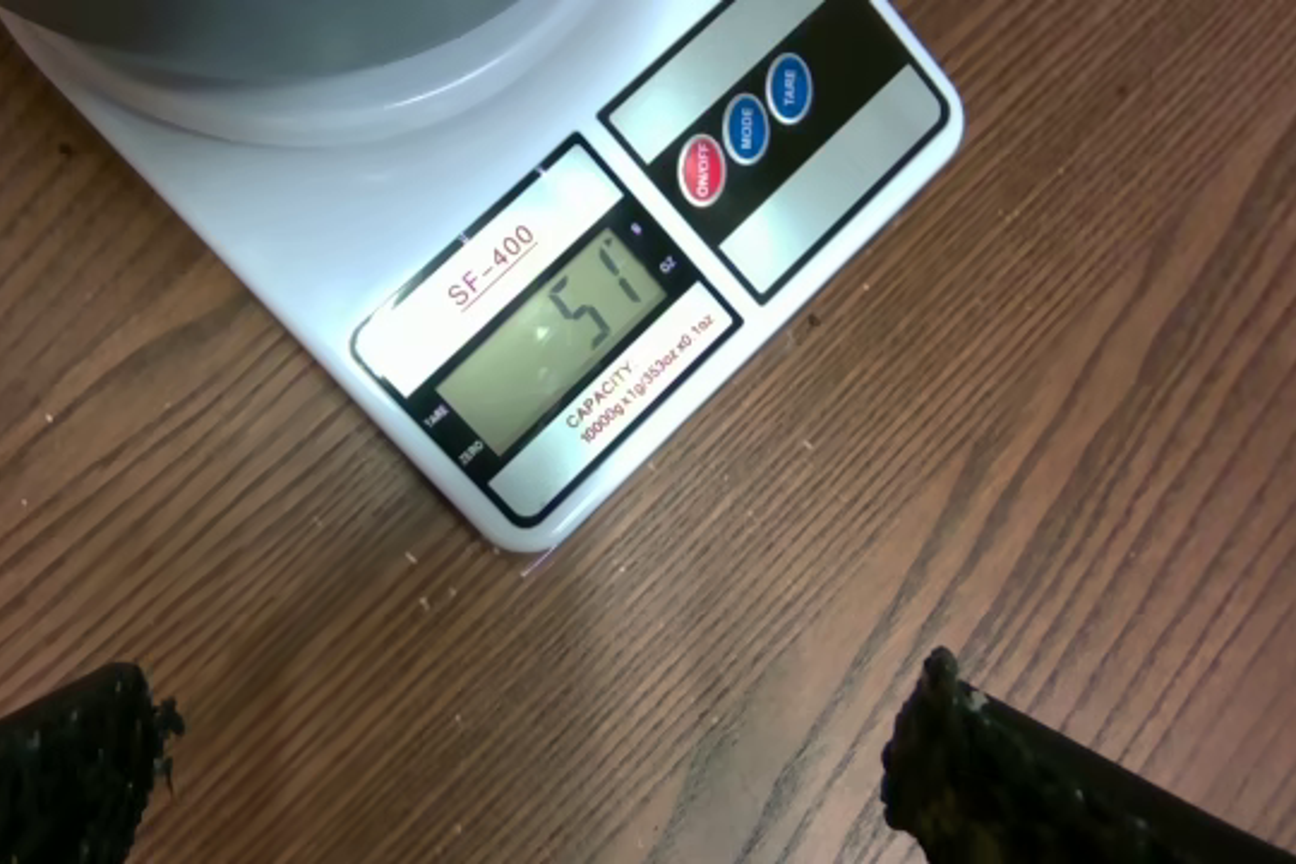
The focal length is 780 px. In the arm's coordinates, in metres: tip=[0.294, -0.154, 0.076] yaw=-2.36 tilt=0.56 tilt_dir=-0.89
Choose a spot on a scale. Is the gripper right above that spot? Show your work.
Scale: at (534, 238)
Going straight down, the gripper lands at: (514, 617)
Error right in the picture ≈ 0.003 m
Error up in the picture ≈ 0.082 m
Picture right, in the arm's axes = (cos(yaw), sin(yaw)) = (cos(-2.36), sin(-2.36)) = (-0.710, -0.704)
Picture up, in the arm's axes = (-sin(yaw), cos(yaw)) = (0.704, -0.710)
Move = error right × picture right + error up × picture up = 0.003 × (-0.710, -0.704) + 0.082 × (0.704, -0.710) = (0.056, -0.060) m
Goal = tip + move = (0.294, -0.154) + (0.056, -0.060) = (0.350, -0.214) m
Distance to move = √(0.056² + (-0.060)²) = 0.082 m
Lined up (within 0.02 m)? 0.082 ≥ 0.02, so no
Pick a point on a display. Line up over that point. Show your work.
Display: at (589, 308)
Going straight down, the gripper lands at: (514, 617)
Error right in the picture ≈ 0.015 m
Error up in the picture ≈ 0.067 m
Picture right, in the arm's axes = (cos(yaw), sin(yaw)) = (cos(-2.36), sin(-2.36)) = (-0.710, -0.704)
Picture up, in the arm's axes = (-sin(yaw), cos(yaw)) = (0.704, -0.710)
Move = error right × picture right + error up × picture up = 0.015 × (-0.710, -0.704) + 0.067 × (0.704, -0.710) = (0.037, -0.058) m
Goal = tip + move = (0.294, -0.154) + (0.037, -0.058) = (0.331, -0.212) m
Distance to move = √(0.037² + (-0.058)²) = 0.069 m
Lined up before the move (within 0.02 m)? 0.069 ≥ 0.02, so no
